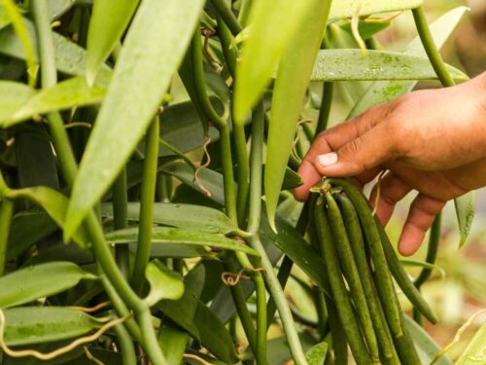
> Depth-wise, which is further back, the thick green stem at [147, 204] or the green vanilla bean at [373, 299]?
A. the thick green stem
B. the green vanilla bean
B
